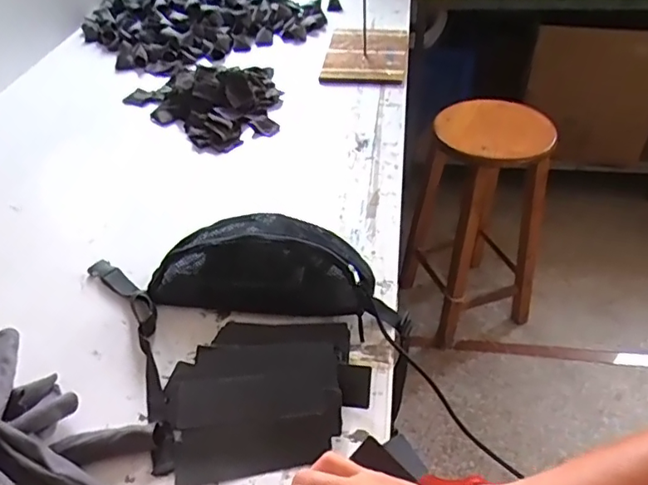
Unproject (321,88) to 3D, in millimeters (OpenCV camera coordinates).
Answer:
(-4, -326, 1166)

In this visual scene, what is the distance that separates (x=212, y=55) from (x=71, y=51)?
0.358 metres

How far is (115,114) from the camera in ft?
3.664

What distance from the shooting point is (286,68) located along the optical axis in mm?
1226

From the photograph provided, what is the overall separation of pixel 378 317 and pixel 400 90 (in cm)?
62.1

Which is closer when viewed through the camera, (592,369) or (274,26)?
(274,26)

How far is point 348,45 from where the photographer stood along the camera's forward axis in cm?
129.2

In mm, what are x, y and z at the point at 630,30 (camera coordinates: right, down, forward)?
(911, -632, 1640)

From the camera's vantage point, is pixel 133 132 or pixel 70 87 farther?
pixel 70 87

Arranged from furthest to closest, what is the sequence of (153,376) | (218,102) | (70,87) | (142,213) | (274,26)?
1. (274,26)
2. (70,87)
3. (218,102)
4. (142,213)
5. (153,376)

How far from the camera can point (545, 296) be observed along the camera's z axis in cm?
168.6

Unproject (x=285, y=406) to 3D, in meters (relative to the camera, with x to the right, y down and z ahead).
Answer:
(-0.040, 0.171, 0.574)

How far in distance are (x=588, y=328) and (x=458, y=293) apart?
428 millimetres

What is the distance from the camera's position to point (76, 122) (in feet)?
3.680

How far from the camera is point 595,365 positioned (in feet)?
5.107

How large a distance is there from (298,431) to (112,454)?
0.606 feet

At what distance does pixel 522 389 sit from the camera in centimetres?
147.6

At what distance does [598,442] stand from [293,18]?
1341 millimetres

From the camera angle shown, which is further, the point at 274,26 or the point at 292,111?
the point at 274,26

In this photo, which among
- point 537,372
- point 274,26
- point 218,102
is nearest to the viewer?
point 218,102

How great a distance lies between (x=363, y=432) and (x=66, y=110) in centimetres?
96.4

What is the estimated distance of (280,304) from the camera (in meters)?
0.716

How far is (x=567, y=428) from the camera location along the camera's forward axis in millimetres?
1407
